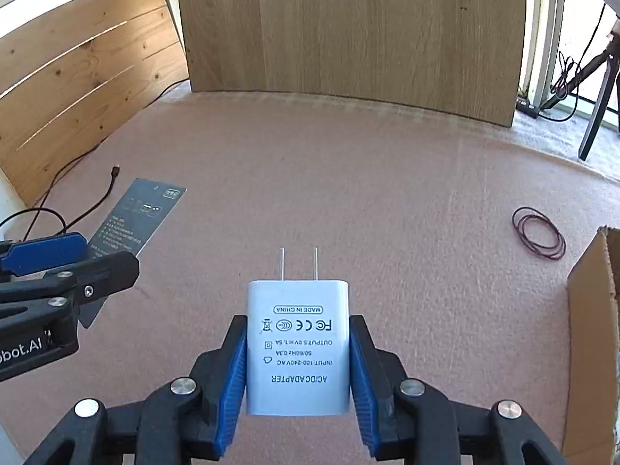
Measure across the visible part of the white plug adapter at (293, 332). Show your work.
Real span ≈ 3.2 cm
Endpoints: (248, 332), (348, 332)
Span in pixels = 348 - 248 = 100 px
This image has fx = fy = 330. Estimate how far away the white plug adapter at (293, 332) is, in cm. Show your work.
Depth = focal length · real span / span in pixels = 330 · 3.2 / 100 = 10.6 cm
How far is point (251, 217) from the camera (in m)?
0.31
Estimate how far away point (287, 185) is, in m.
0.33
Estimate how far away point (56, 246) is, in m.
0.16
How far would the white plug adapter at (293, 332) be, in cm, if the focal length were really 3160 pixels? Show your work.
Depth = focal length · real span / span in pixels = 3160 · 3.2 / 100 = 101.1 cm
